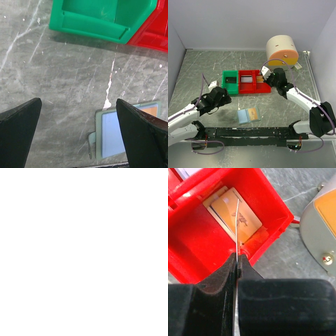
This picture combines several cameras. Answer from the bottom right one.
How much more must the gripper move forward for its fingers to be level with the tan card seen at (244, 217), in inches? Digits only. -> 4.9
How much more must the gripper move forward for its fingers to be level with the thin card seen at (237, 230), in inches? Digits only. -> 4.1
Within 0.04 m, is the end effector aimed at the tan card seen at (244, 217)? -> no
